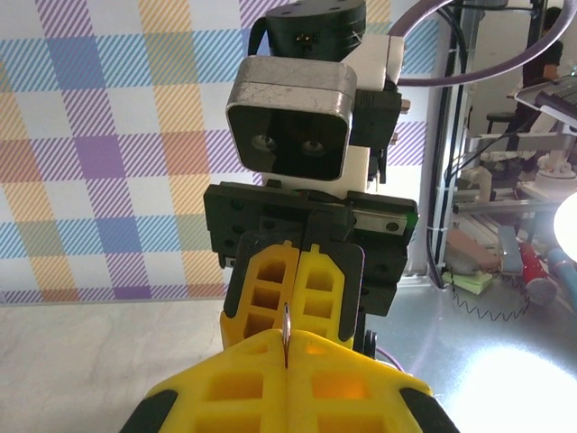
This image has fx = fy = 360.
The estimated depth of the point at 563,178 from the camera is 109 cm.
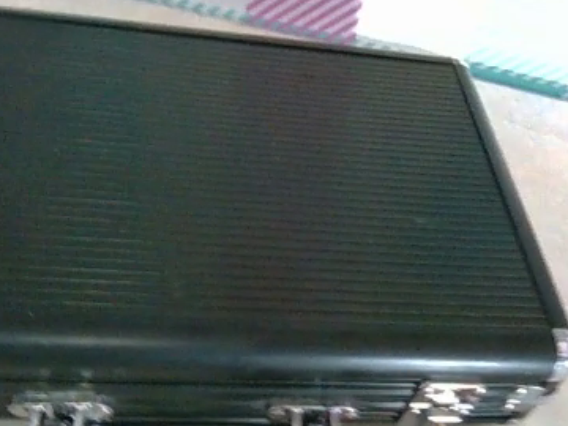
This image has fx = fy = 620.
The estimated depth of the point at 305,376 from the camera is 22 cm.
